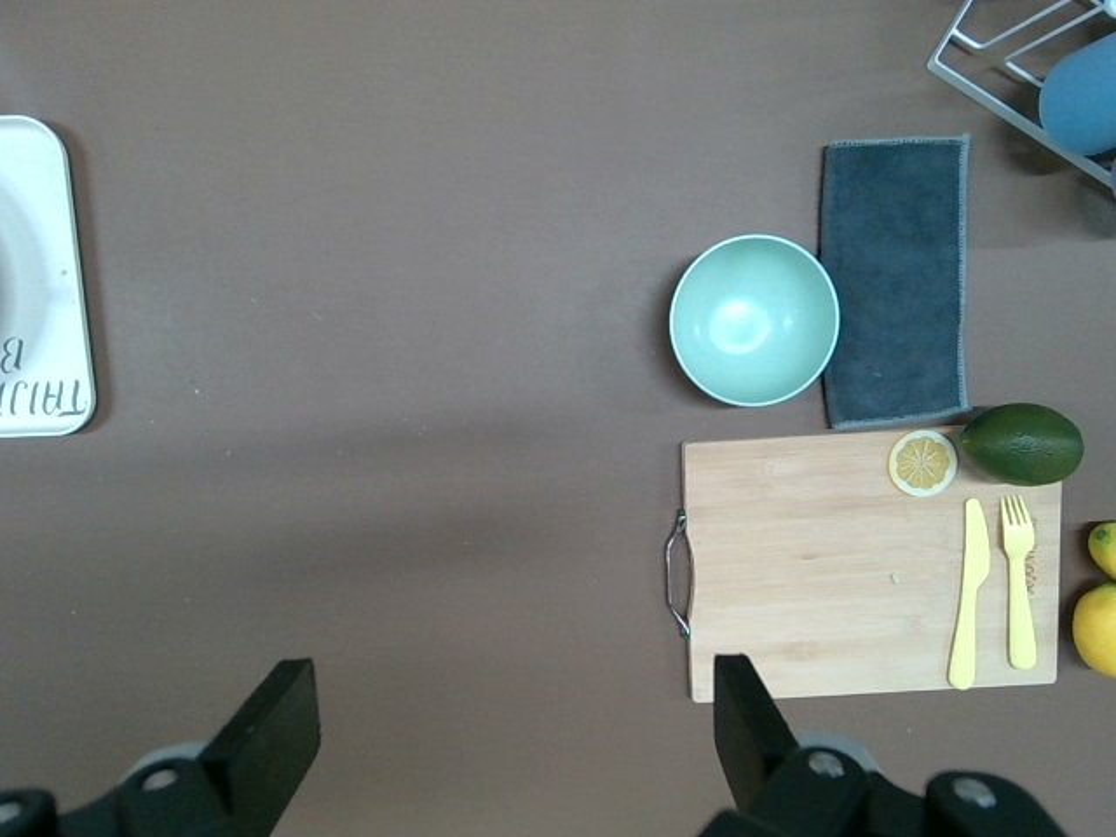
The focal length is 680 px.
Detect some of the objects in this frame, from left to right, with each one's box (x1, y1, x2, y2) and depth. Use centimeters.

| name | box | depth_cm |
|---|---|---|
| white tray | [0, 115, 96, 438] | 57.8 |
| mint green bowl | [670, 235, 839, 406] | 56.6 |
| wooden cutting board | [684, 431, 1060, 703] | 58.9 |
| dark blue cloth | [820, 134, 970, 429] | 56.6 |
| yellow lemon | [888, 429, 957, 497] | 57.6 |
| white dish rack | [928, 0, 1116, 188] | 55.2 |
| yellow knife | [947, 499, 990, 689] | 58.7 |
| green avocado | [959, 403, 1083, 487] | 52.1 |
| yellow fork | [1001, 495, 1036, 670] | 58.1 |
| blue cup | [1039, 33, 1116, 155] | 47.8 |

